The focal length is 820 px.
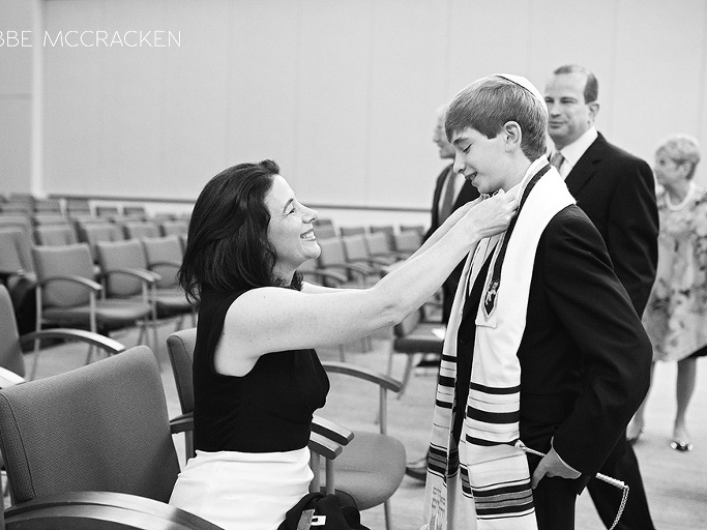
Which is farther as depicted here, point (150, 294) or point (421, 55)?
point (421, 55)

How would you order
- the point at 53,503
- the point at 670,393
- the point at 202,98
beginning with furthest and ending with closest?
the point at 202,98 → the point at 670,393 → the point at 53,503

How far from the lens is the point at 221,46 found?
12.2 m

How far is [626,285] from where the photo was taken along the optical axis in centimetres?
251

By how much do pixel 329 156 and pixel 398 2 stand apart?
2.29 m

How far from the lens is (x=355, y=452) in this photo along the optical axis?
8.25 ft

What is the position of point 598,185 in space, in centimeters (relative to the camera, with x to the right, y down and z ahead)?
(76, -24, 254)

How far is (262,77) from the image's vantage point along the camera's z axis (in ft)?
39.4

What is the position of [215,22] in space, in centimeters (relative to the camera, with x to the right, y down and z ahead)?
(-206, -363, 1221)

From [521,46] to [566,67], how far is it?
322 inches

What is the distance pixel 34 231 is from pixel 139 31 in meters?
7.95

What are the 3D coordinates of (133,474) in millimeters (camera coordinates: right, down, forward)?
(-483, 459, 1783)

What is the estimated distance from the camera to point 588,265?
4.84ft

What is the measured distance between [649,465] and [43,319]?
346 cm

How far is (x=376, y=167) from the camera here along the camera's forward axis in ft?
37.2

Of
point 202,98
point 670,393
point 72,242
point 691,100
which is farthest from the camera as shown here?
point 202,98

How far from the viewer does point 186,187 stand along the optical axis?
12.6 meters

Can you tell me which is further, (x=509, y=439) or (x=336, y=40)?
(x=336, y=40)

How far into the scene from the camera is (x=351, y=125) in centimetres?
1146

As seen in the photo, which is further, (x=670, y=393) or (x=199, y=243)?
(x=670, y=393)

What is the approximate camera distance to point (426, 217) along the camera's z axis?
11.2 metres

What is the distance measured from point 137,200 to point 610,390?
12.1 m

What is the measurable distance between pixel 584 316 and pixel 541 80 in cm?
936
